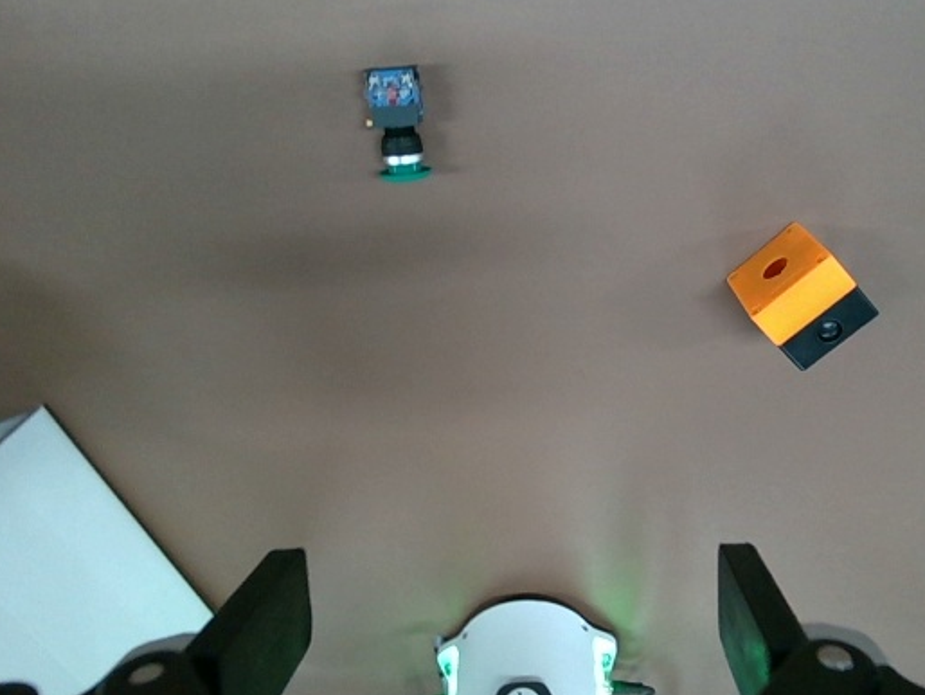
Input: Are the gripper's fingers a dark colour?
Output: Yes, they're black.
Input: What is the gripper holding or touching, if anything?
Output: The gripper isn't holding anything.
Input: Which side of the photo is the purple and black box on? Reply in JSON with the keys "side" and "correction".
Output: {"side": "right", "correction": "The box is orange and black, not purple and black."}
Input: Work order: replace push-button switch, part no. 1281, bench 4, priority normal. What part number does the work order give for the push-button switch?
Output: Part no. 1281
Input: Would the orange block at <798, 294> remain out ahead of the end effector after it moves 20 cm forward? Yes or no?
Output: yes
